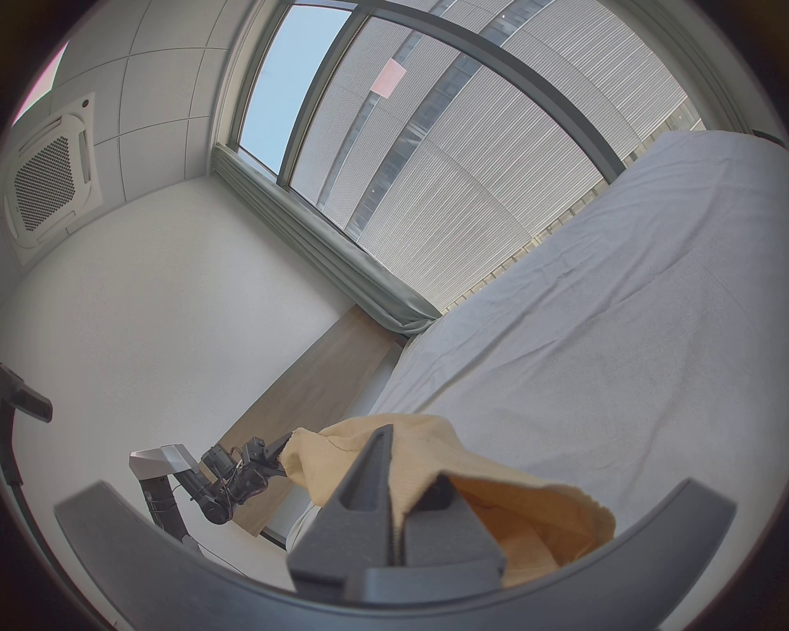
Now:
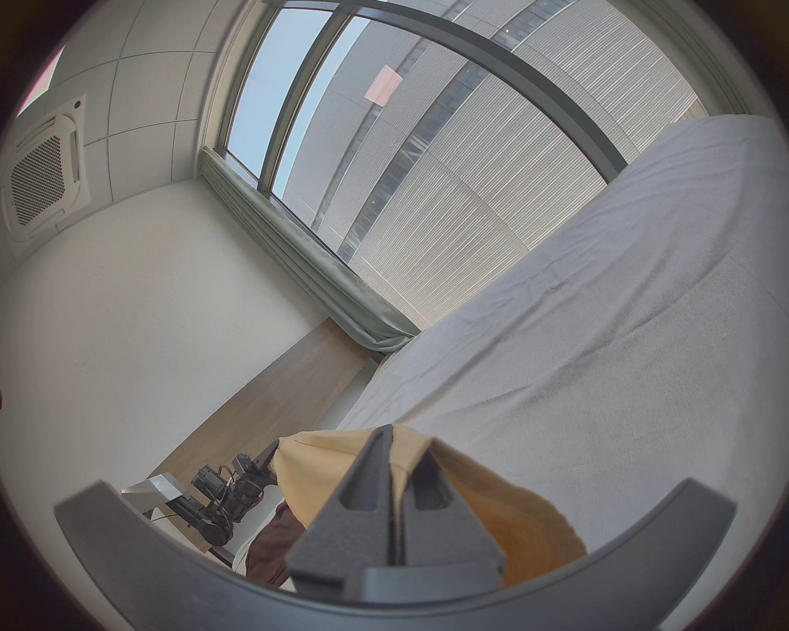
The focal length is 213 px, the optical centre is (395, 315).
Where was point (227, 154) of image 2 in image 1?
[240, 150]
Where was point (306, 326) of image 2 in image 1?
[335, 313]
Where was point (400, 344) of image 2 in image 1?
[424, 327]
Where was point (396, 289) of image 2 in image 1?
[418, 277]
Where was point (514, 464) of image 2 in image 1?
[553, 387]
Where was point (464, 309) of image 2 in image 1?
[485, 292]
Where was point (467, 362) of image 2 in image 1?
[500, 332]
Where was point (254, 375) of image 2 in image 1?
[292, 361]
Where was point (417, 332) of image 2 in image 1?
[438, 315]
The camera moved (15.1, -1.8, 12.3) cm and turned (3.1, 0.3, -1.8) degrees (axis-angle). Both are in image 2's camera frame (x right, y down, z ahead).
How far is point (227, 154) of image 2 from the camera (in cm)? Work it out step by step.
In image 1: (240, 150)
Lens distortion: too large to triangulate
Estimated depth ≈ 141.5 cm
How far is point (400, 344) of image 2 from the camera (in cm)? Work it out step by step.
In image 1: (424, 327)
Lens distortion: small
Corrected for the turn = (424, 327) rotated by (-3.1, -0.3, 1.8) degrees = (422, 339)
Disparity in x = 422 - 400 = 22 px
Pixels from centre = 422 - 395 = 27 px
Depth = (focal length · move right - pixels from centre · move ahead) / disparity = (213 · 15.1 - 27 · 12.3) / 22 = (3216.3 - 332.1) / 22 = 2884.2 / 22 = 131.1 cm
